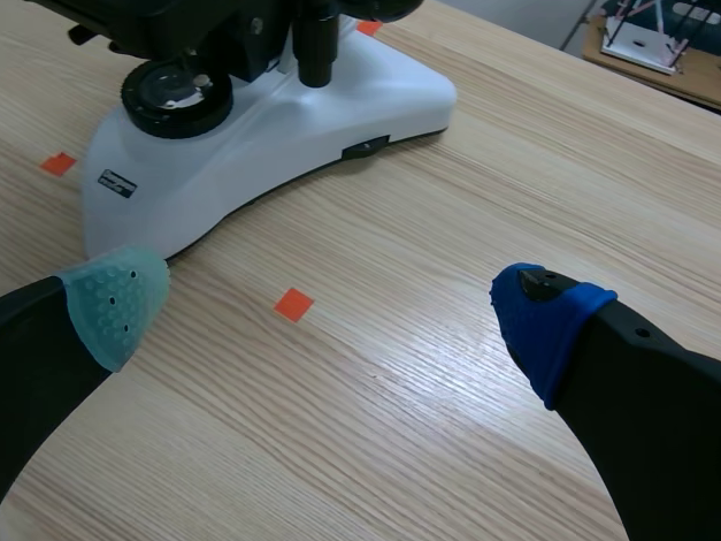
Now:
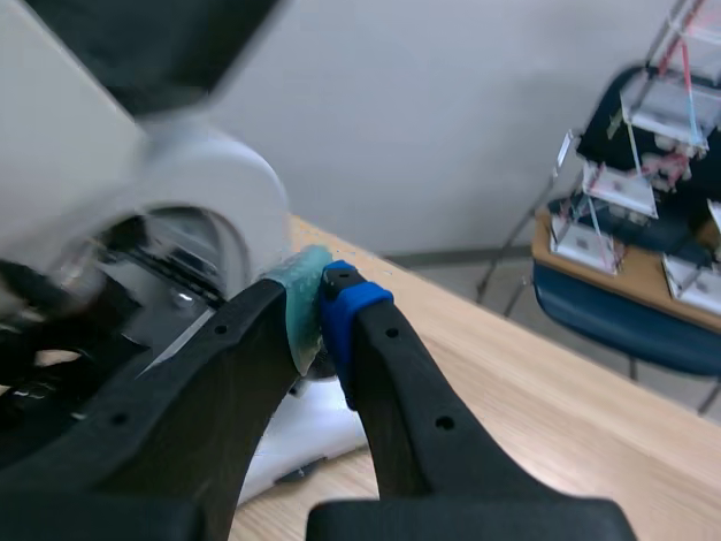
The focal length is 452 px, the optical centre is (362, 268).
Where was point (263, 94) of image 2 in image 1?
out of view
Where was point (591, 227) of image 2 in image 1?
[651, 22]
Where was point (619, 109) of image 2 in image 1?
out of view
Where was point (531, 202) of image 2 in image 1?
[581, 11]
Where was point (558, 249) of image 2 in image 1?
[611, 47]
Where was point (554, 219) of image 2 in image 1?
[609, 18]
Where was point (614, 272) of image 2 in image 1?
[671, 69]
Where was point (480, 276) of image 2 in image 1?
hidden
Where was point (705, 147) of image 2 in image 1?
out of view
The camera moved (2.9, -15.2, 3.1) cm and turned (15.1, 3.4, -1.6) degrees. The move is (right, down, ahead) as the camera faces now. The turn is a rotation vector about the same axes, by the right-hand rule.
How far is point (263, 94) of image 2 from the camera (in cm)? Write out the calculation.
Same point in image 1: out of view, so can't triangulate
Depth by eye ≈ 100.8 cm
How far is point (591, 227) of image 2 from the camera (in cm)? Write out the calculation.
Same point in image 1: (651, 22)
Lens distortion: small
Corrected for the turn = (651, 22) rotated by (-15.1, -3.4, 1.6) degrees = (594, 172)
Disparity in y = 172 - 227 = -55 px
Pixels from centre = 172 - 268 = -96 px
Depth = (focal length * move down - pixels from centre * move ahead) / disparity = (452 * (-15.2) - (-96) * 3.1) / (-55) = (-6870.4 - (-297.6)) / (-55) = -6572.8 / (-55) = 119.5 cm
